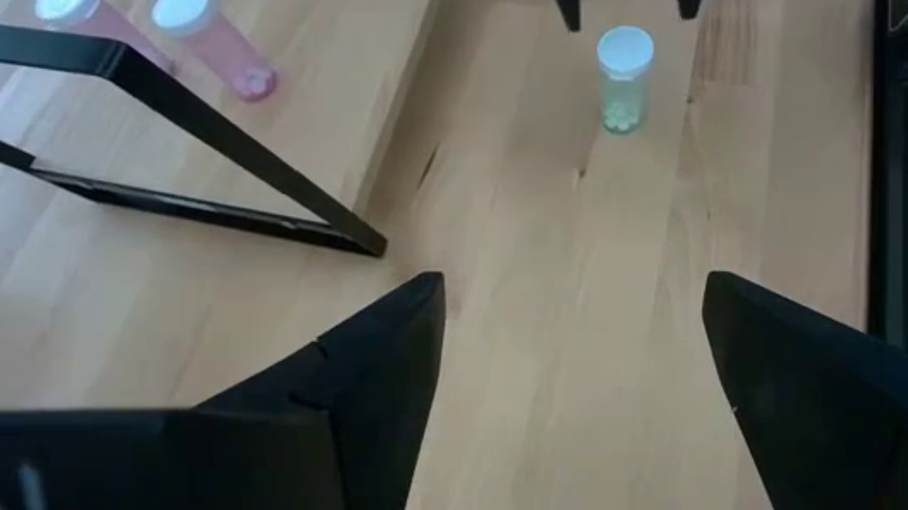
Q: Which sideways direction, right or left, would bring the gripper nearer to the white-topped bottle at column 186, row 18 as the camera sees it?
A: left
Q: To get rid of the white-topped bottle at column 186, row 18 with a single half-width crop, which side should I cut away, left or right?
A: left
